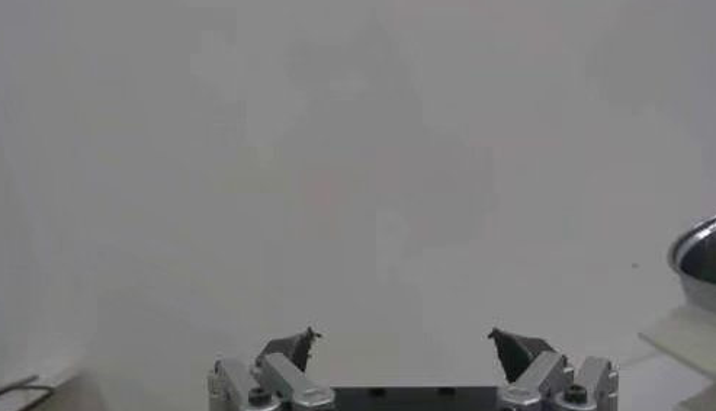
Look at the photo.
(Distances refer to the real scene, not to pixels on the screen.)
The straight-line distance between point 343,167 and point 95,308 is thirty-seven centimetres.
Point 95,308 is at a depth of sixty-two centimetres.
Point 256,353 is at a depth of sixty-three centimetres.
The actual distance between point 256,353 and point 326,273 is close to fourteen centimetres.
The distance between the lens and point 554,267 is sixty-three centimetres.
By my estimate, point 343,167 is sixty-one centimetres from the camera.
